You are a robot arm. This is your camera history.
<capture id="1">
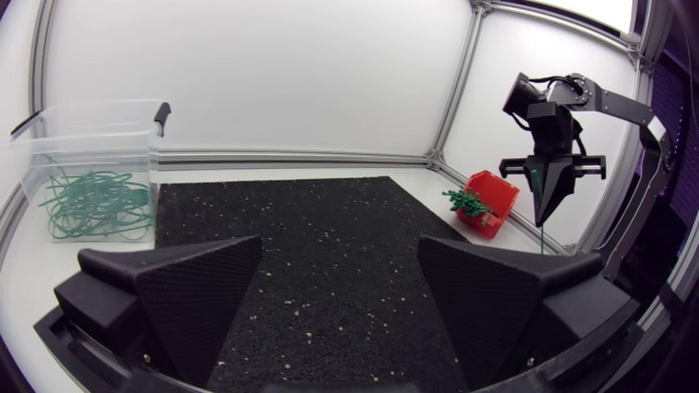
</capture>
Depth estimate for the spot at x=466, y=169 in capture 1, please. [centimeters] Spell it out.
ninety centimetres
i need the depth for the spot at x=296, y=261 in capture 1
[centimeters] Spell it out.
thirty-four centimetres
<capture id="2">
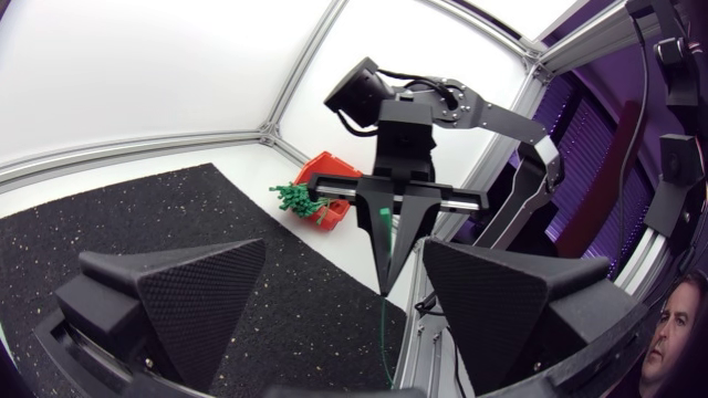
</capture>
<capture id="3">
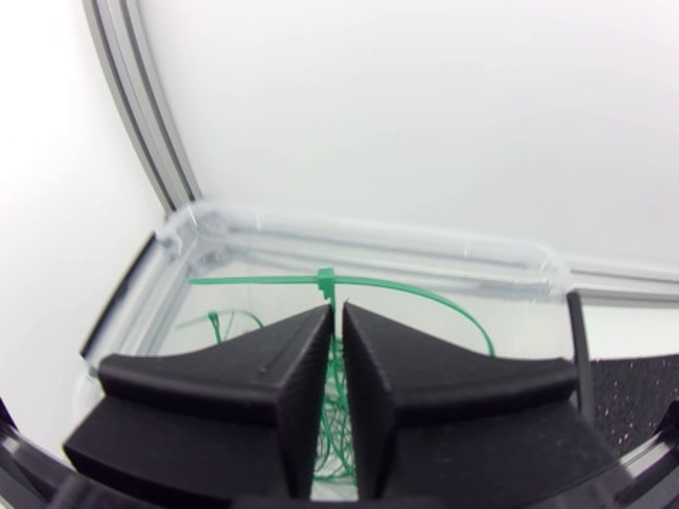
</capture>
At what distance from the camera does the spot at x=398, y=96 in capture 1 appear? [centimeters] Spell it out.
seventy-eight centimetres
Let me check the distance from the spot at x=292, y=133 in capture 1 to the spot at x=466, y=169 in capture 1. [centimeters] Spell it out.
sixty-nine centimetres
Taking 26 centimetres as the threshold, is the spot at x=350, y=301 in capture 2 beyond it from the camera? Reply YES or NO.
YES
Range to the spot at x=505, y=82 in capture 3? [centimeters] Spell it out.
twenty-one centimetres
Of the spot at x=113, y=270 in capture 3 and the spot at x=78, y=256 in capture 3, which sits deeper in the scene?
the spot at x=113, y=270 in capture 3
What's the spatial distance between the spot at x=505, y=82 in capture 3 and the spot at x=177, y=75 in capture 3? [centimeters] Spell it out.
thirty-two centimetres
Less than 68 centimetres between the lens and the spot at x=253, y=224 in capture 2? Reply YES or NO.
YES
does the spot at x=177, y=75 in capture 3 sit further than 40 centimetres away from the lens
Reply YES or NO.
NO
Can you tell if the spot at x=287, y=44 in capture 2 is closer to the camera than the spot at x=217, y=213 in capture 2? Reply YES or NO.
NO
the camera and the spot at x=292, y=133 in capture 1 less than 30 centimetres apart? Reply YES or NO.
NO
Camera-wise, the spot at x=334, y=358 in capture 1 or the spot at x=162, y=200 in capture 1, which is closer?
the spot at x=334, y=358 in capture 1
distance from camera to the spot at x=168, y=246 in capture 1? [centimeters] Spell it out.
twenty-eight centimetres
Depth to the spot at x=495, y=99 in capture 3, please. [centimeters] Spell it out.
twenty-three centimetres
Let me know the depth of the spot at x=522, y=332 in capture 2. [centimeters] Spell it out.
four centimetres
